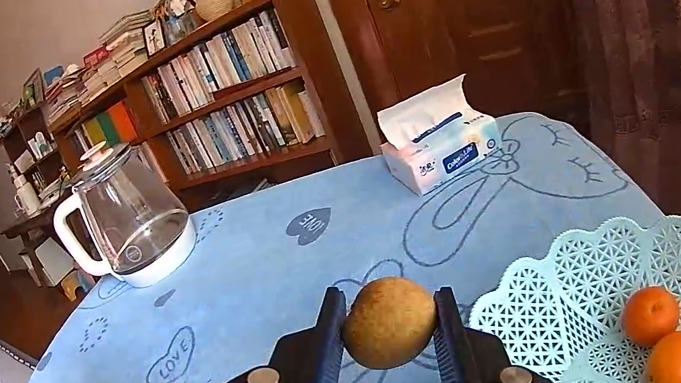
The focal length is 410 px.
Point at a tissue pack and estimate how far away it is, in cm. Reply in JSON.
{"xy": [436, 137], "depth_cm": 48.3}
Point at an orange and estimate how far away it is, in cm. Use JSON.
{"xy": [652, 310], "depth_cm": 20.6}
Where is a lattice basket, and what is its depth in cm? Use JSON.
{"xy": [555, 310], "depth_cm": 25.6}
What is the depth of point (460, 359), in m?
0.085
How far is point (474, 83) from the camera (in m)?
1.355
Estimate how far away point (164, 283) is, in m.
0.506
